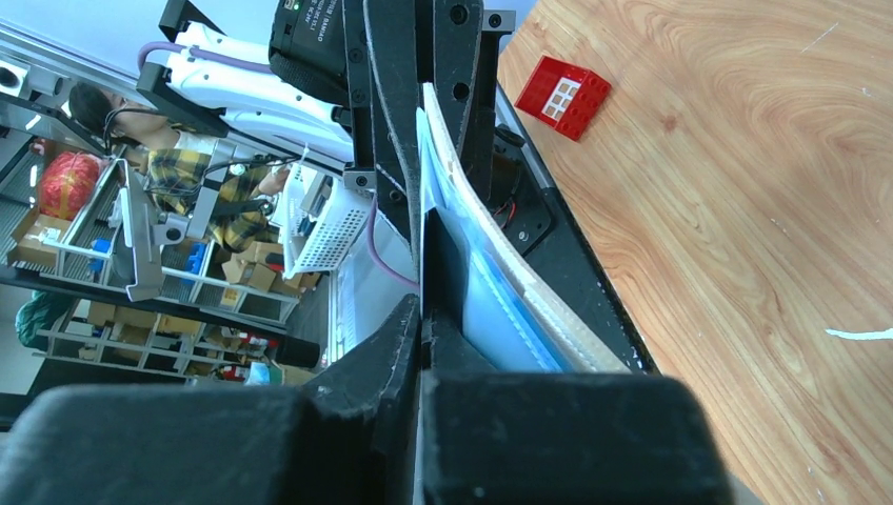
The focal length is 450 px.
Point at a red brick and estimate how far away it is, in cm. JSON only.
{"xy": [570, 83], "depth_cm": 45.9}
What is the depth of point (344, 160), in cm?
80.7
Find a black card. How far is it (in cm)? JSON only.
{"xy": [440, 264], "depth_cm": 13.0}
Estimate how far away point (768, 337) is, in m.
0.270
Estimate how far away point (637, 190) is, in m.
0.384
